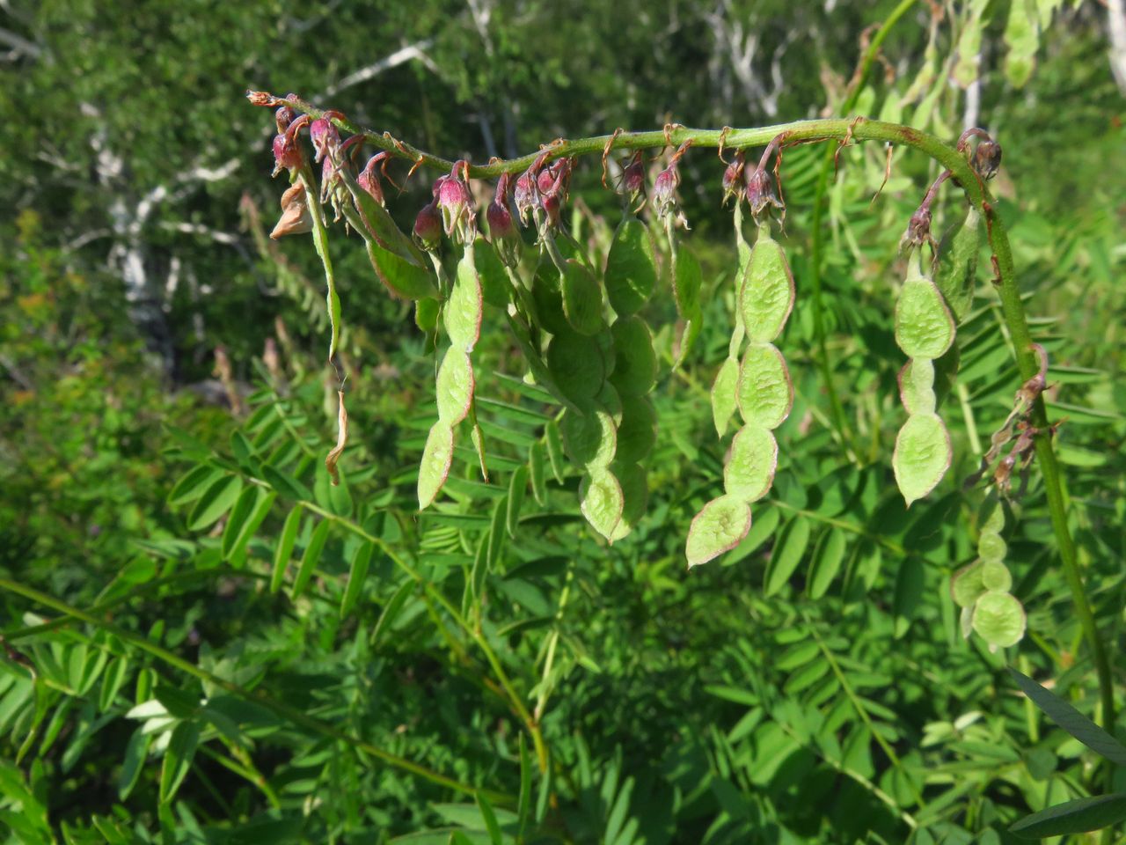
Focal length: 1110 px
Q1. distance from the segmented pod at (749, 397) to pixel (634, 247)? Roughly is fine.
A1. approximately 2 centimetres

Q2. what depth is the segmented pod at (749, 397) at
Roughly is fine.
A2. approximately 10 centimetres

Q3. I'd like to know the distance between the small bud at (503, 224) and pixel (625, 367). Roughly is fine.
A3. approximately 2 centimetres

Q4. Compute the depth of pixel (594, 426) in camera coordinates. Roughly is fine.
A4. approximately 11 centimetres

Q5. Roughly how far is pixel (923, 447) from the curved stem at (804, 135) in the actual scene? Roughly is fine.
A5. approximately 3 centimetres

